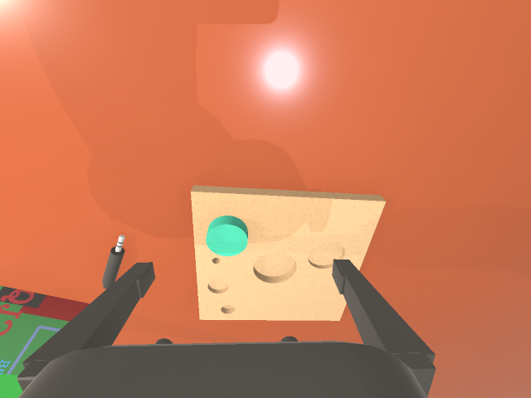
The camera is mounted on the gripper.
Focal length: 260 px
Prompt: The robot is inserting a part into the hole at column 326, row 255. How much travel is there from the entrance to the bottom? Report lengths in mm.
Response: 3

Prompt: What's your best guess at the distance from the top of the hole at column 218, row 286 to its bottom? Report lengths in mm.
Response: 3

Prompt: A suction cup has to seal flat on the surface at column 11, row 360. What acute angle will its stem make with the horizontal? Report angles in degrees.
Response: 12

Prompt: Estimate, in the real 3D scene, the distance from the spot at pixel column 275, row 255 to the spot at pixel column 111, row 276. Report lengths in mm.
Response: 117

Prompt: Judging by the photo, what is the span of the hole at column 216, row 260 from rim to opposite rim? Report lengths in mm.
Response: 6

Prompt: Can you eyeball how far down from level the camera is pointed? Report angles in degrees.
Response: 59

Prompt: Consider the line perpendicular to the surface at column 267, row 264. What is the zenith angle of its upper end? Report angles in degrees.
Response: 0

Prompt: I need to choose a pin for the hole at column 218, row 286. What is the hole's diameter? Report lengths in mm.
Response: 16

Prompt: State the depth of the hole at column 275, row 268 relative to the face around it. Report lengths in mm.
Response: 6

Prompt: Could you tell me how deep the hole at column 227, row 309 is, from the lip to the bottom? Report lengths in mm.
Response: 5

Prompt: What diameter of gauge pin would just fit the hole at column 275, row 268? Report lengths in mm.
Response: 31

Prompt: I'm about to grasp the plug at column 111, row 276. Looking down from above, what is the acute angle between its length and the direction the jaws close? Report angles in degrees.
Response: 62

